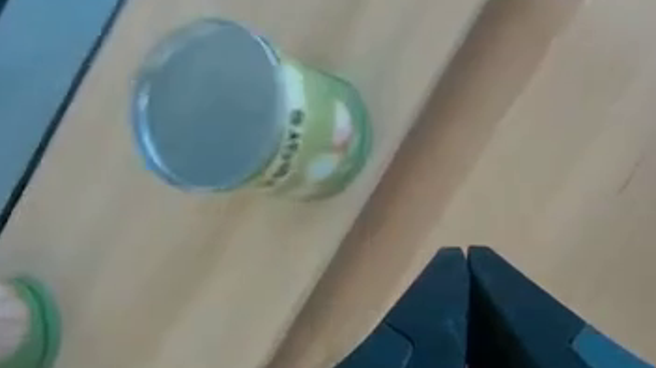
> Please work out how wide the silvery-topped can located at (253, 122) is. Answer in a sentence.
To fit around the silvery-topped can located at (253, 122), the fingers should spread 0.060 metres.
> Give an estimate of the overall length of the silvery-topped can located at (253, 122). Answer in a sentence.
The length of the silvery-topped can located at (253, 122) is about 0.112 metres.
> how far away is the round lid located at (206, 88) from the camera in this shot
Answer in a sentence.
The camera's distance to the round lid located at (206, 88) comes out to 0.249 metres.
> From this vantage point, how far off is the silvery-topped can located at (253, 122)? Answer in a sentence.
The silvery-topped can located at (253, 122) lies at roughly 0.242 metres from the camera.
